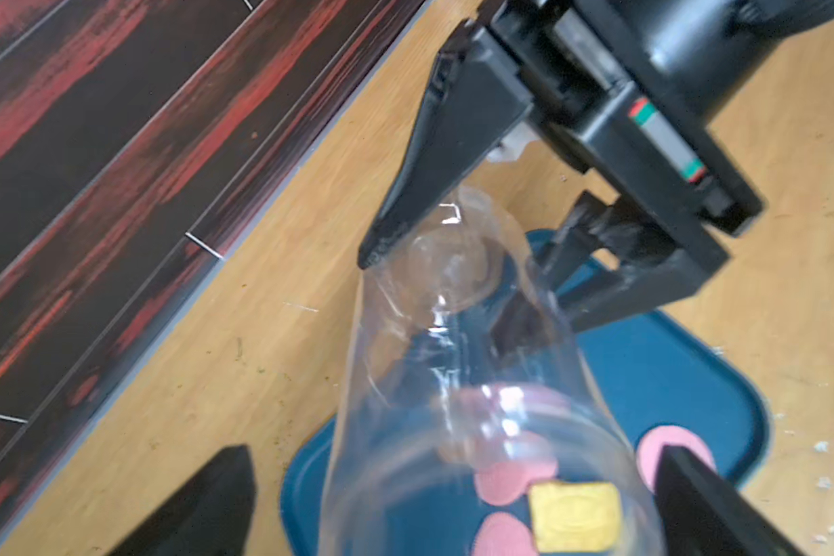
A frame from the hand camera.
The side-to-side move that centers the gripper on the blue tray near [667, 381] is 6 inches right.
Only counting the approach direction, the blue tray is forward of the fingertip plane by 6 inches.
